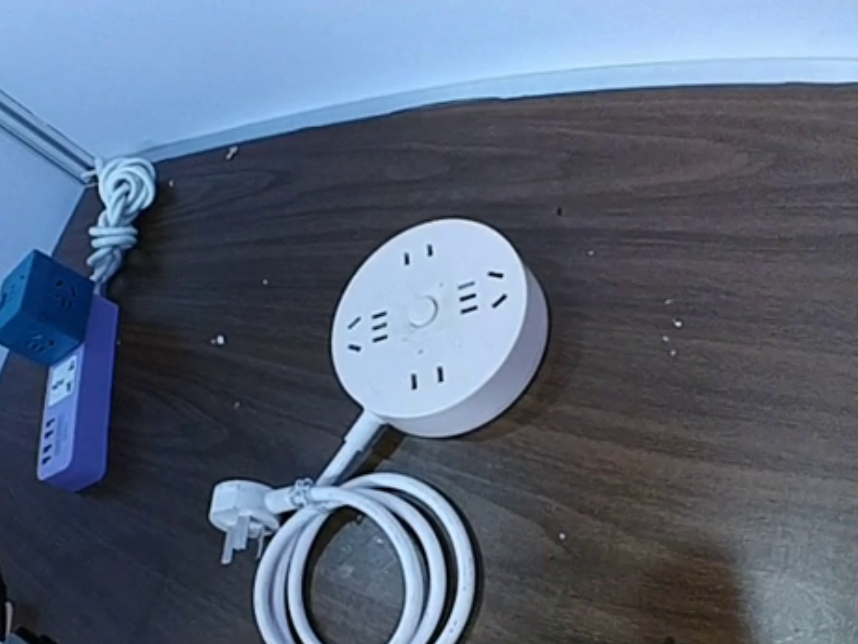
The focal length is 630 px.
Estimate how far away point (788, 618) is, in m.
0.18
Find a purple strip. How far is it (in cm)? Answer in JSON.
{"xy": [73, 417], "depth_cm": 41.9}
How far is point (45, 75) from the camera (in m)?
0.54
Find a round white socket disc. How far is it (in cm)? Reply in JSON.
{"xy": [440, 326], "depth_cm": 27.6}
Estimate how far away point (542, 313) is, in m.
0.27
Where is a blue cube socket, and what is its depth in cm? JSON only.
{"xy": [36, 309], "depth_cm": 41.3}
